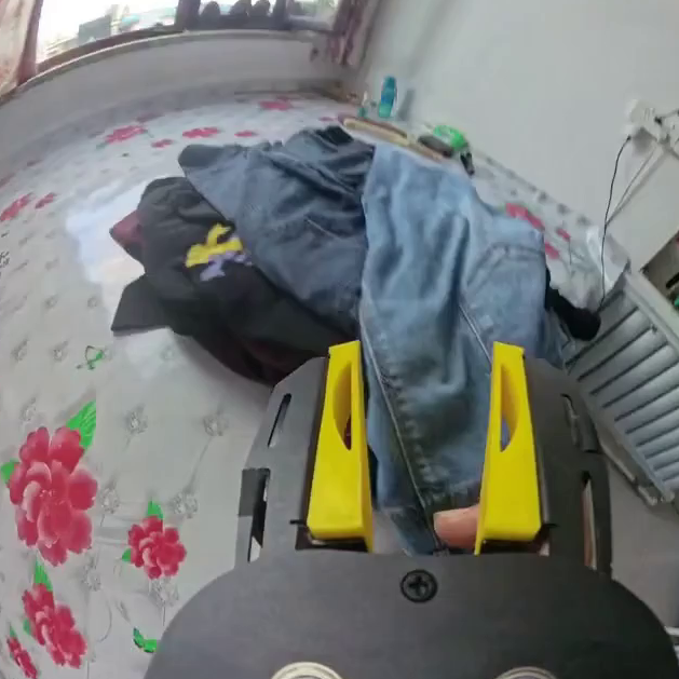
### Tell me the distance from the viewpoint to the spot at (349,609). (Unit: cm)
4.1 cm

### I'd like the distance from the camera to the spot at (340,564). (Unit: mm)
48 mm

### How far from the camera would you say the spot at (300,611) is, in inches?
1.6 in

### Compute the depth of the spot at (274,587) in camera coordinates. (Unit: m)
0.046 m

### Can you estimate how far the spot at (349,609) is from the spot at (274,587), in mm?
15 mm

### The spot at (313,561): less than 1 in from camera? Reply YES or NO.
NO

